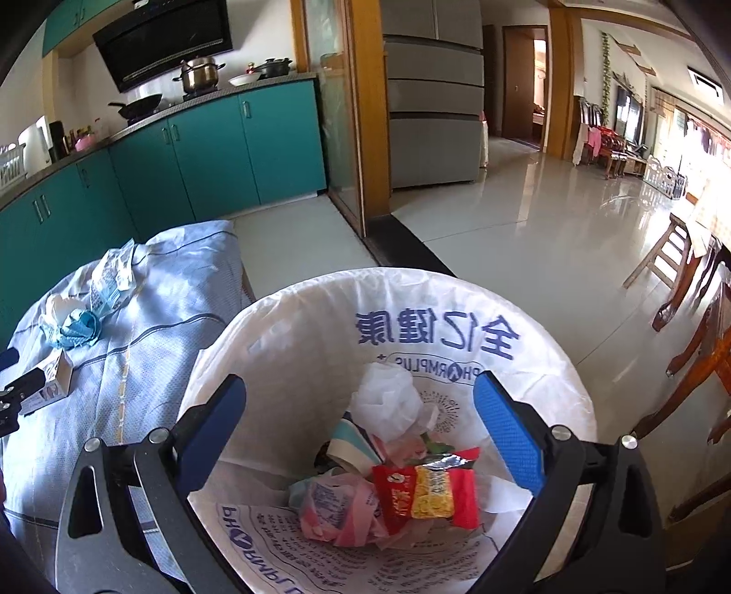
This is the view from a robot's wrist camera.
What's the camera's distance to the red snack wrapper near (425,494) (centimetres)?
17.5cm.
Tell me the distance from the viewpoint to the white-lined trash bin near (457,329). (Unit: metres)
0.256m.
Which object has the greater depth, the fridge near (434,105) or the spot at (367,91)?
The fridge near (434,105).
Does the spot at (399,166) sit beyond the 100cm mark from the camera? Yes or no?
Yes.
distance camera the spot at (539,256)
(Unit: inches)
44.9in.
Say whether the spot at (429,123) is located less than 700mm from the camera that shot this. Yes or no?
No.
